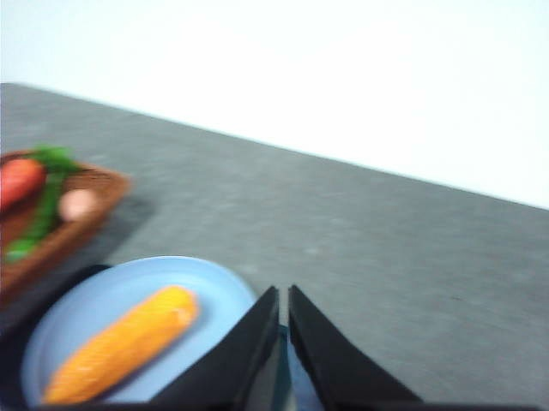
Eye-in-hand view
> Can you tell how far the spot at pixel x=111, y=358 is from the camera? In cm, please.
Close to 32.0 cm.
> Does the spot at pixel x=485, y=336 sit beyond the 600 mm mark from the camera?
no
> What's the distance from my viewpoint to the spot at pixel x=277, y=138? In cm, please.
Estimated at 77.3 cm.
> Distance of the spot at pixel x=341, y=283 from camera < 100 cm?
yes
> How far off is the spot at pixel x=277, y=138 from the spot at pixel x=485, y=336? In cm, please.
They're about 50.0 cm apart.
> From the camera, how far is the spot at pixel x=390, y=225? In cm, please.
Roughly 59.2 cm.
